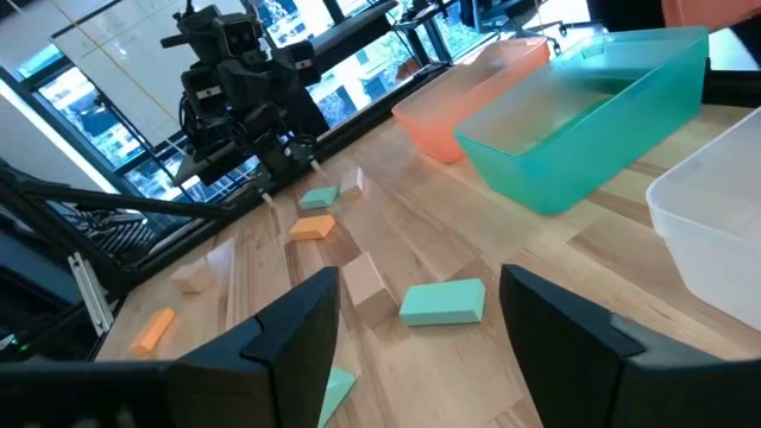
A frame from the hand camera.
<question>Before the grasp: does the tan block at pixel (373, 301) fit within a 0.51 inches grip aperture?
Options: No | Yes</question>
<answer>No</answer>
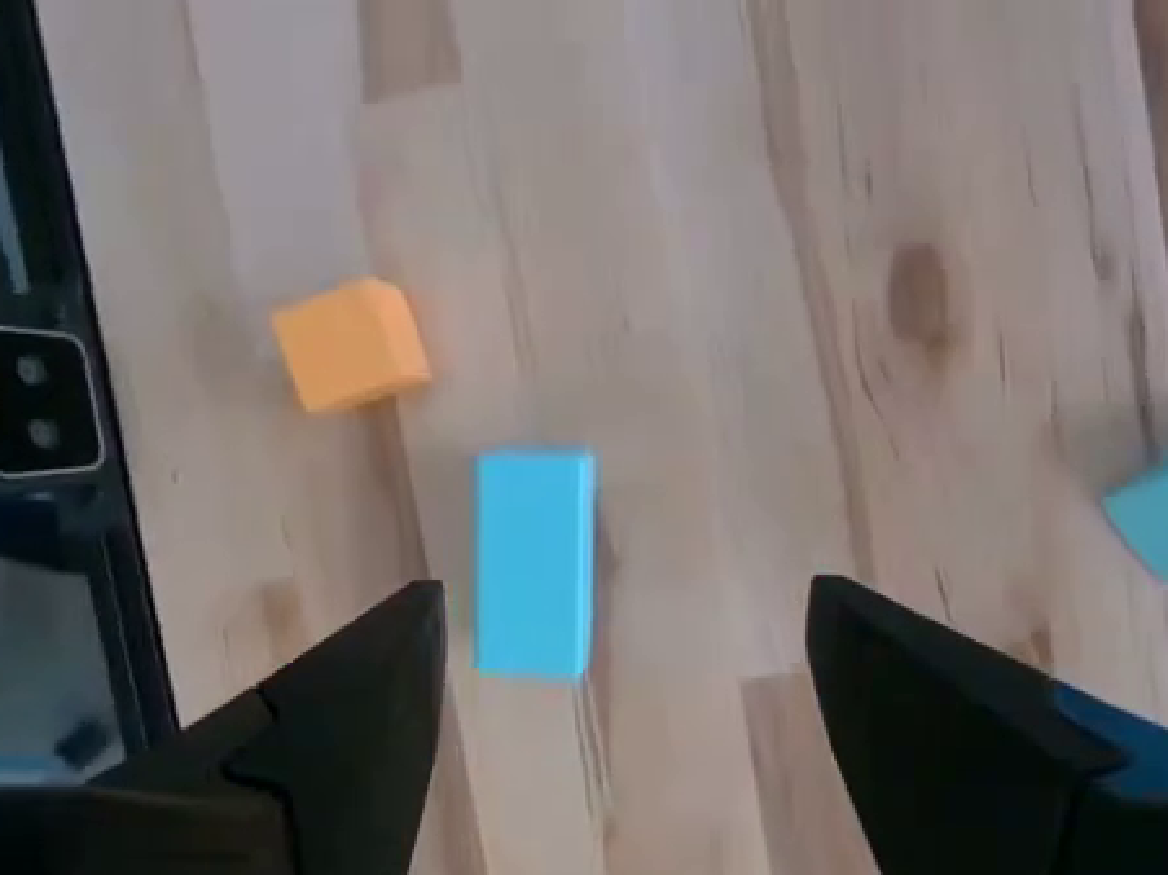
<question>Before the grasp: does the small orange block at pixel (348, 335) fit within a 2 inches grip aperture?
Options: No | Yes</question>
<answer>Yes</answer>
